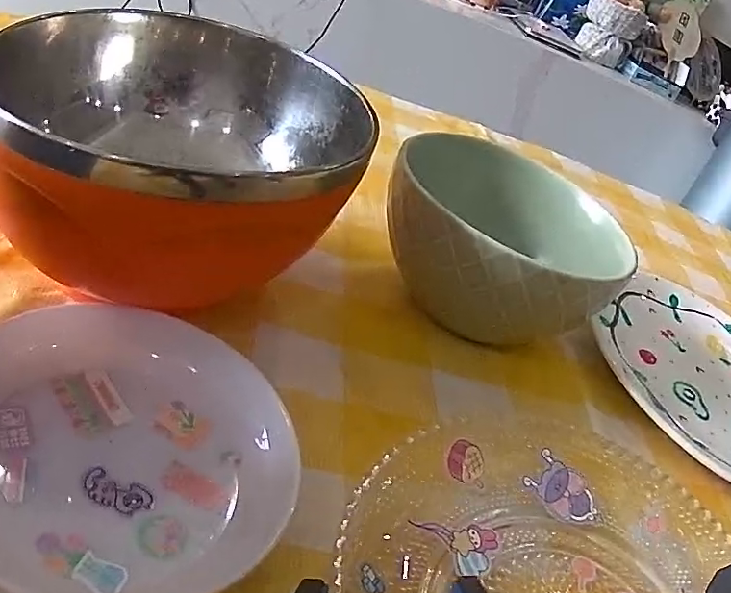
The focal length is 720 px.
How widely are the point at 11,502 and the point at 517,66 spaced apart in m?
1.397

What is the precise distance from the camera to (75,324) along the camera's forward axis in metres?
0.182

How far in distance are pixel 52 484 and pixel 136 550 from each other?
0.085ft

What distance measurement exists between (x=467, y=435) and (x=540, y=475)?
0.026 metres

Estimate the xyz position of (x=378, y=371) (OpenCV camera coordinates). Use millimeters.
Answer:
(4, 24, 227)

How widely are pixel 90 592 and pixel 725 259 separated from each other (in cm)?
45.2

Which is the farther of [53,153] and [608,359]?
[608,359]

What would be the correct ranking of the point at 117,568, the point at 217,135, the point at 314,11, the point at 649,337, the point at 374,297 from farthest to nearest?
the point at 314,11 > the point at 649,337 > the point at 374,297 > the point at 217,135 > the point at 117,568

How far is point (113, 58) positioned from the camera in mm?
221

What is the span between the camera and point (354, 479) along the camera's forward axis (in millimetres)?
188

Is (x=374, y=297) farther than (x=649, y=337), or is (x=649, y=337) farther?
(x=649, y=337)

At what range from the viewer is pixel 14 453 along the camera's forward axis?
15.3 centimetres

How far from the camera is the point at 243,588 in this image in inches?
5.91

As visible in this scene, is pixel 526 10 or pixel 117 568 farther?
pixel 526 10

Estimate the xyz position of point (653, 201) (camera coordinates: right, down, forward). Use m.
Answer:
(0.203, -0.074, 0.483)

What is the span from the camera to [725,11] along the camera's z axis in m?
1.519

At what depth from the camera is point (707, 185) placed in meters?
1.426

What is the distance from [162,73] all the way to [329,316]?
101mm

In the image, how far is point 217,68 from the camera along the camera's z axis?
0.769ft

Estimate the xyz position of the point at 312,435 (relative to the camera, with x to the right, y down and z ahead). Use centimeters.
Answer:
(-1.5, 3.8, 19.5)

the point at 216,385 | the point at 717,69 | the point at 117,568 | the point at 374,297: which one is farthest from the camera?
the point at 717,69

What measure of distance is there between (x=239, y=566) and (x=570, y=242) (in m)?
0.187

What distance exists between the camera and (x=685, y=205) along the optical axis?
1495 mm
